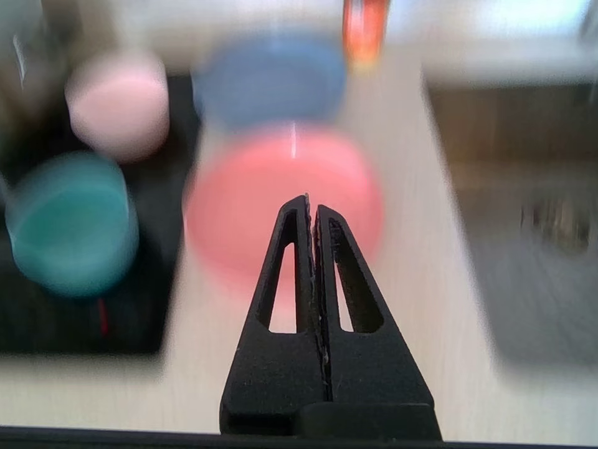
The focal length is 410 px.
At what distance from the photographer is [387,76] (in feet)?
1.921

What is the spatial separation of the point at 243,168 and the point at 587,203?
1.805 feet

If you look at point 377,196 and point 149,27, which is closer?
point 377,196

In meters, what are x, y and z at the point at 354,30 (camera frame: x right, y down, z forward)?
(0.074, -0.261, 0.552)

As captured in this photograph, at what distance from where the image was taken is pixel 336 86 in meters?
0.553

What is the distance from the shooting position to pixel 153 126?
0.497 m

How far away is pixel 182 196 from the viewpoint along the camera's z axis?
1.544 ft

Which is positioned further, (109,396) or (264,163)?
(264,163)

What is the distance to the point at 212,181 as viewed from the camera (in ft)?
1.493

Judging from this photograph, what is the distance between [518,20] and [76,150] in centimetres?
65.8

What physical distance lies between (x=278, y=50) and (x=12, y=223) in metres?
0.427

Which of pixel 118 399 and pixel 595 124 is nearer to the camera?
pixel 118 399

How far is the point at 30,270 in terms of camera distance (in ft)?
1.354

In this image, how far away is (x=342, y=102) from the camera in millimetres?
559

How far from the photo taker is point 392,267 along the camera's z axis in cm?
41.5

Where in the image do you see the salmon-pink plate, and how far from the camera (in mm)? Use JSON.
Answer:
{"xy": [255, 193], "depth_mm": 467}

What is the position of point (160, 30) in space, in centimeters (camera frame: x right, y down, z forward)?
(-21.6, -30.2, 61.6)

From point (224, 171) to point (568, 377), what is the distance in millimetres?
384
